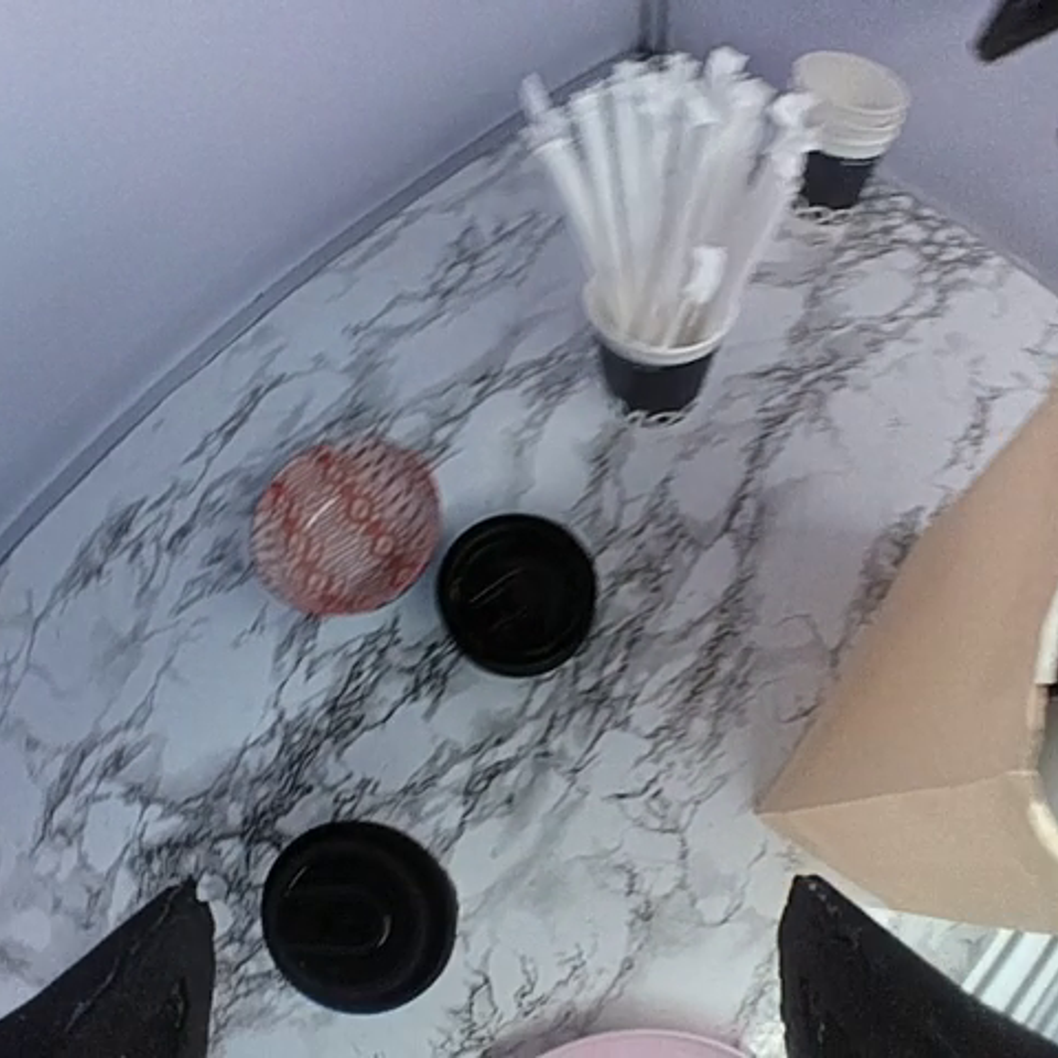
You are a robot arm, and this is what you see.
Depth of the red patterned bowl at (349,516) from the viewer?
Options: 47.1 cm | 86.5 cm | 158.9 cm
47.1 cm
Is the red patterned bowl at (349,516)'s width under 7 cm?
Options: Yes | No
No
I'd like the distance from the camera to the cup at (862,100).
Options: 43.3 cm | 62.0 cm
43.3 cm
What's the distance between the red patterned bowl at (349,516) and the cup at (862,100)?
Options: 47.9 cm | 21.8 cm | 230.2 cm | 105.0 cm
47.9 cm
